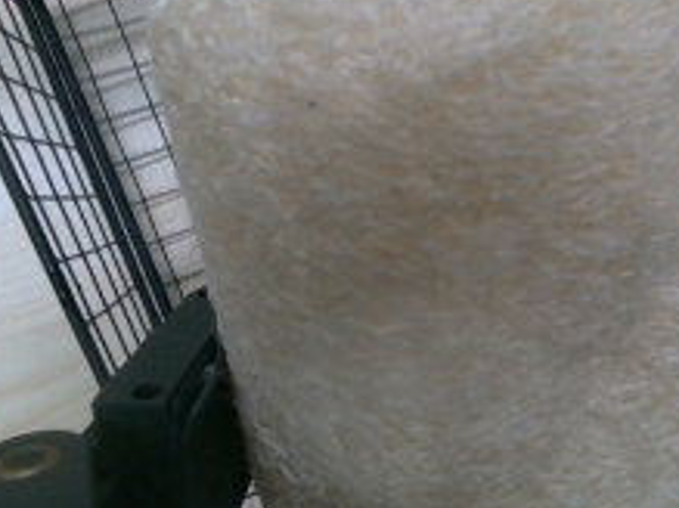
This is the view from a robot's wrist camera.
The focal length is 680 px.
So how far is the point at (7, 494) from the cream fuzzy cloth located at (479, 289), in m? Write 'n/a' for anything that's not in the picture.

about 0.046 m

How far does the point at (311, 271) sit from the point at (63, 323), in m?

about 0.180 m

